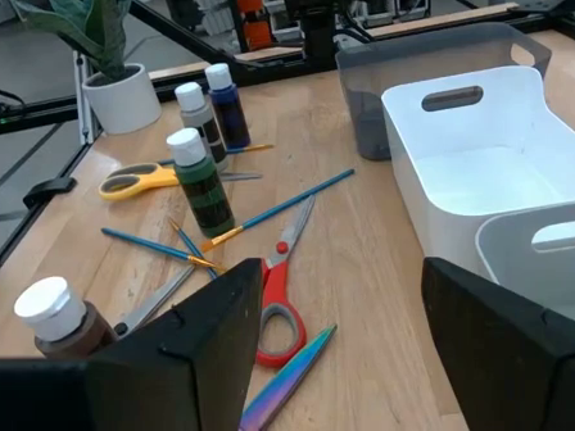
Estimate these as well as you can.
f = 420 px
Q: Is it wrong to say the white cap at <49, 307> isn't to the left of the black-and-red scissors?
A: yes
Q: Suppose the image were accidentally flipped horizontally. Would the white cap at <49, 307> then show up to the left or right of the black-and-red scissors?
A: right
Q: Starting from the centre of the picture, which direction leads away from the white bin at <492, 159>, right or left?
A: left
